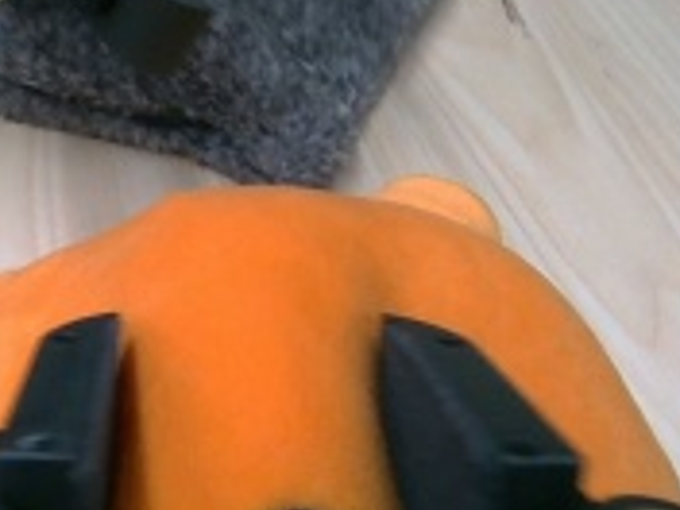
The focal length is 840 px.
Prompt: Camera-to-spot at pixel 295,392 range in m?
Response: It's about 0.093 meters away.

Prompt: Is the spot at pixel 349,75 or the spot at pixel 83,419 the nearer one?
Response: The spot at pixel 83,419 is the nearer one.

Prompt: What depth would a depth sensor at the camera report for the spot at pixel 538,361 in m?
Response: Maybe 0.120 meters.

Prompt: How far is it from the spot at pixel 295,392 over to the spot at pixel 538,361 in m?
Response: 0.041 meters

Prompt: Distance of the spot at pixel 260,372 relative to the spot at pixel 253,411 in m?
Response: 0.005 meters or so.

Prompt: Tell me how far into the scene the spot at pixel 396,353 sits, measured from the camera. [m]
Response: I'd estimate 0.097 meters.

